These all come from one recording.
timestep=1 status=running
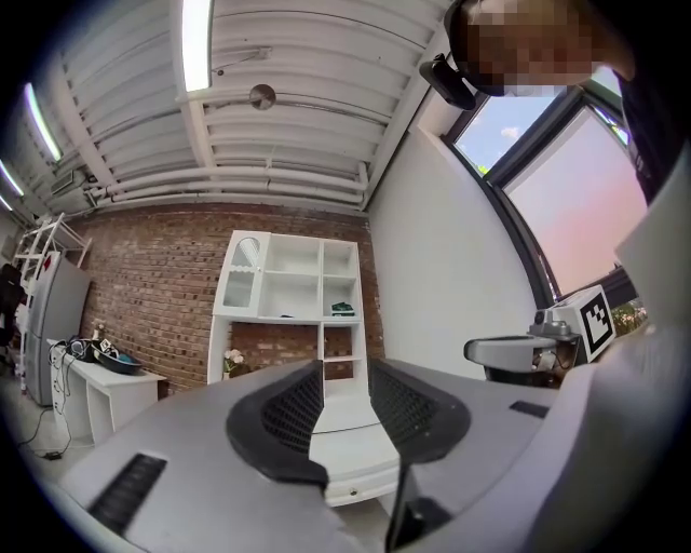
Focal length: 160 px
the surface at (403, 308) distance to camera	127 centimeters
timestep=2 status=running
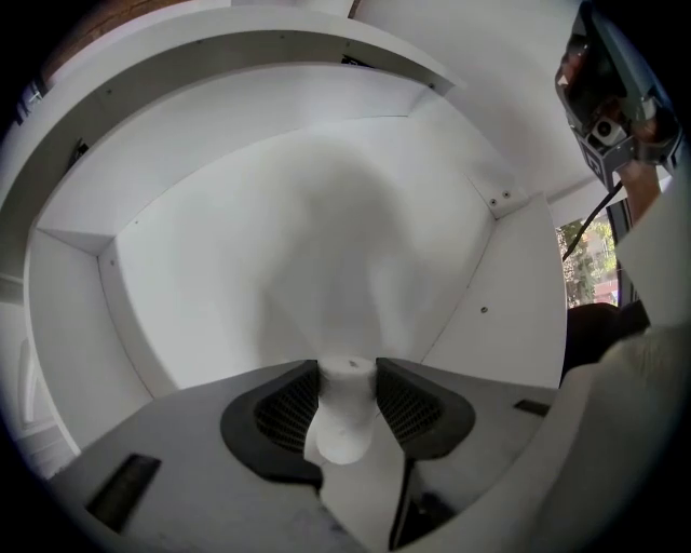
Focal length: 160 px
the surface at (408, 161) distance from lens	18 centimeters
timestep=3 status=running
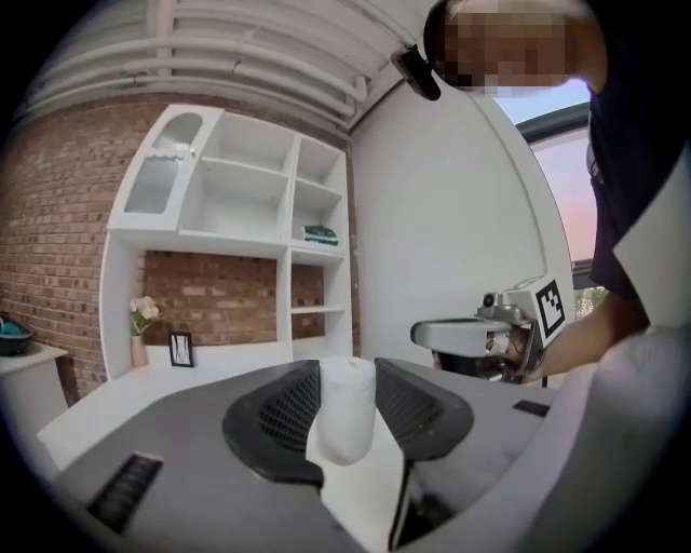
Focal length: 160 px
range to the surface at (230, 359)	63 centimeters
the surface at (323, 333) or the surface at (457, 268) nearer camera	the surface at (457, 268)
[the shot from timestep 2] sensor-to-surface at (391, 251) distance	17 centimeters
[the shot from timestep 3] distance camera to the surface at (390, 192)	104 centimeters
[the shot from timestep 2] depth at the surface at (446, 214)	20 centimeters
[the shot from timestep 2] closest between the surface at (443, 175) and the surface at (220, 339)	the surface at (220, 339)
